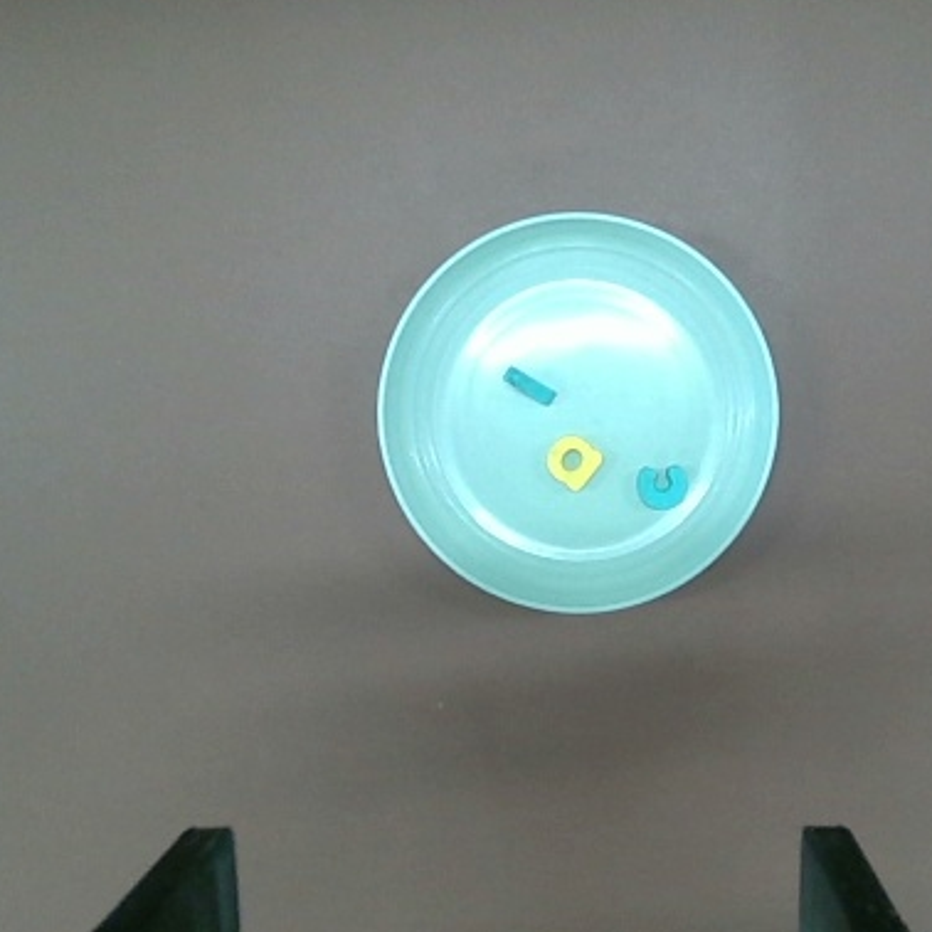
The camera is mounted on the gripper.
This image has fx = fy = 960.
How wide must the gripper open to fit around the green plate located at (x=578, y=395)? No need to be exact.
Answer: Approximately 8 inches
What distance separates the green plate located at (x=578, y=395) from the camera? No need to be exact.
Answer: Approximately 19 inches
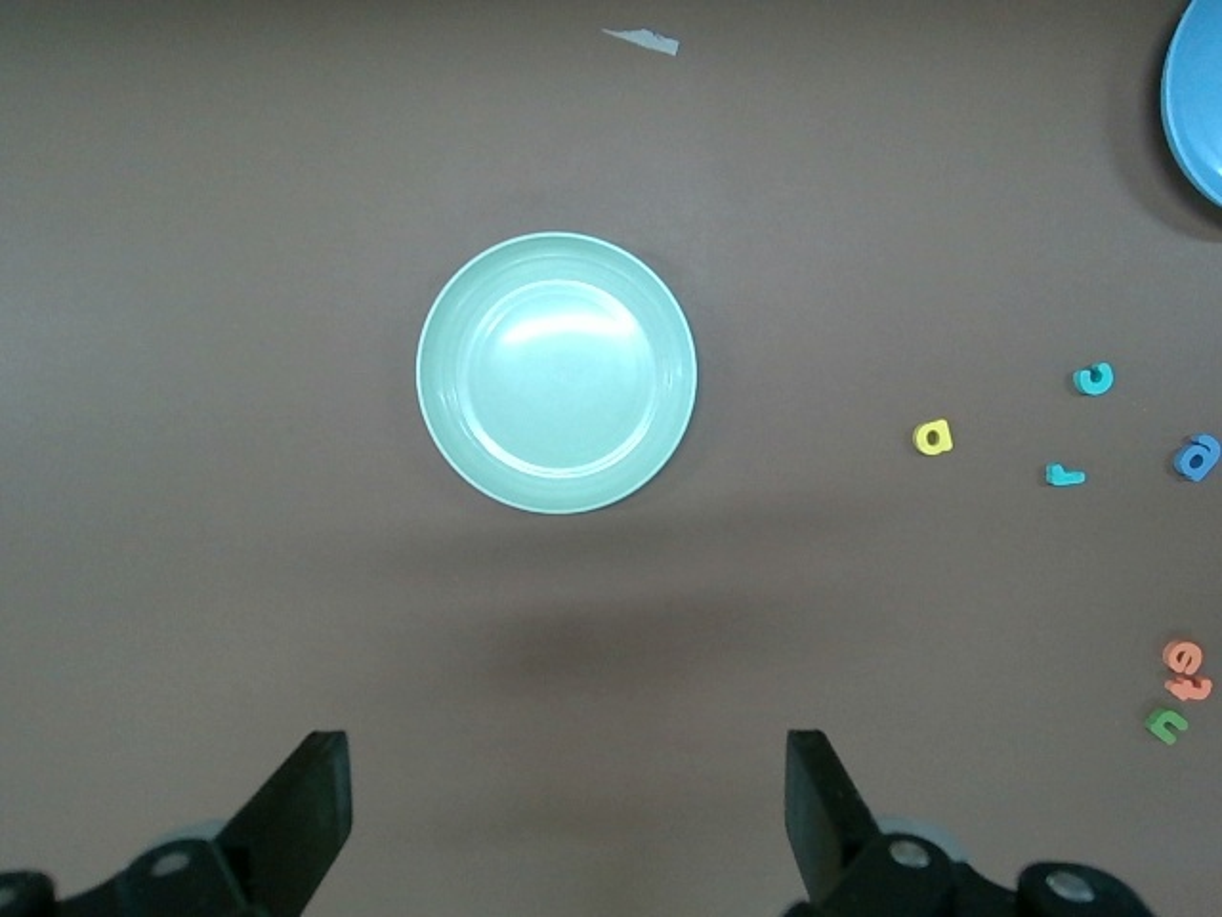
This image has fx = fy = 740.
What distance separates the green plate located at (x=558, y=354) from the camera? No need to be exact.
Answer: Approximately 21 inches
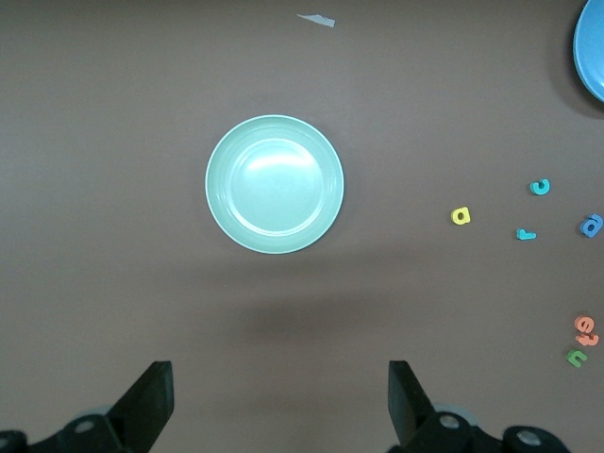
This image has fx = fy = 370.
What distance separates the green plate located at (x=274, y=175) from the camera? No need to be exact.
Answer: Approximately 21 inches
